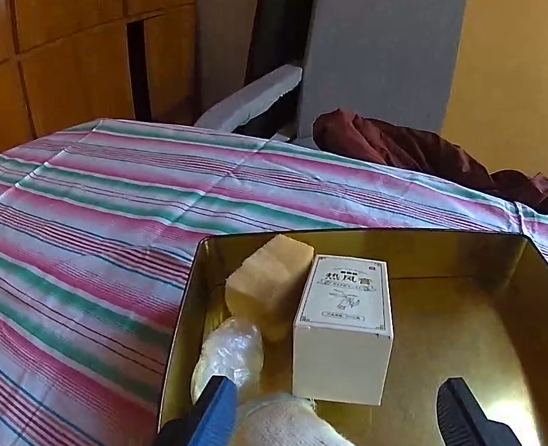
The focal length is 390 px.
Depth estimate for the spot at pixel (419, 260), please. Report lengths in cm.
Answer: roughly 30.7 centimeters
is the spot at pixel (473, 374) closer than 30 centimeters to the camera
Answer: yes
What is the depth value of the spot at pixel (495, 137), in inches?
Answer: roughly 32.9 inches
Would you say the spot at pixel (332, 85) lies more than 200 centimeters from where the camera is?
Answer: no
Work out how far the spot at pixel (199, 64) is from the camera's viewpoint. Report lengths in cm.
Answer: roughly 136.7 centimeters
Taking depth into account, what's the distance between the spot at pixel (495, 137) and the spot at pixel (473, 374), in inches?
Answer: roughly 31.0 inches
